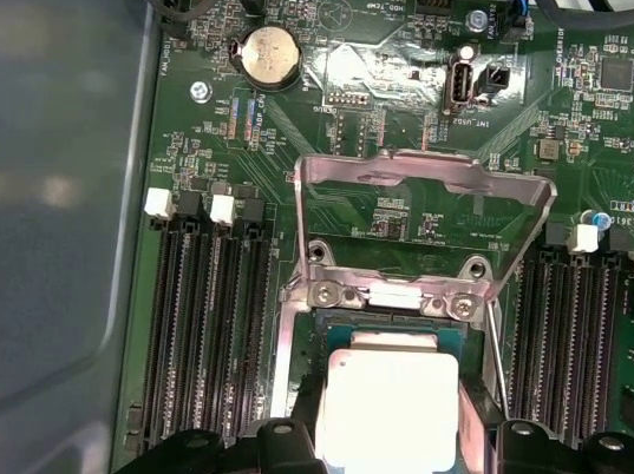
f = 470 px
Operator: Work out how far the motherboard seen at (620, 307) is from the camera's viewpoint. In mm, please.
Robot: That's 156mm.
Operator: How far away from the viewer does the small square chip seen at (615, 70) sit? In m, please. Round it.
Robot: The camera is 0.17m from the small square chip seen at (615, 70).
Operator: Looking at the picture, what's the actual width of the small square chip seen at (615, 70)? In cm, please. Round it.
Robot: Best guess: 1cm.
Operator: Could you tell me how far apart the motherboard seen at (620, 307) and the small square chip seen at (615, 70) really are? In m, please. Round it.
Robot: I'd say 0.08m.
